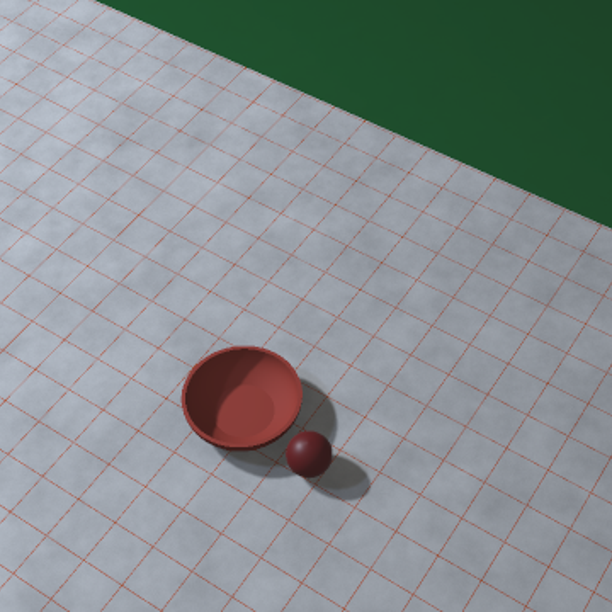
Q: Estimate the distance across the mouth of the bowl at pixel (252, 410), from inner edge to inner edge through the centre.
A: 119 millimeters
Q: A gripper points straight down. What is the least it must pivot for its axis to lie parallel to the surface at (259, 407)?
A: 90 deg
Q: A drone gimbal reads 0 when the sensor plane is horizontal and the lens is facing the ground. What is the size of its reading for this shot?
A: 38 deg
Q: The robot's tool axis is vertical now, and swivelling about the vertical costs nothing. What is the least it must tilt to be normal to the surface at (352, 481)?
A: 0 deg
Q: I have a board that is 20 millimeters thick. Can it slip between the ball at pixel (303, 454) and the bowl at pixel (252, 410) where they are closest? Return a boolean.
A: false
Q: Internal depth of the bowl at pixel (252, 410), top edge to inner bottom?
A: 31 millimeters
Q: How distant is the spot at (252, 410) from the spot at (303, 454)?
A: 106 millimeters
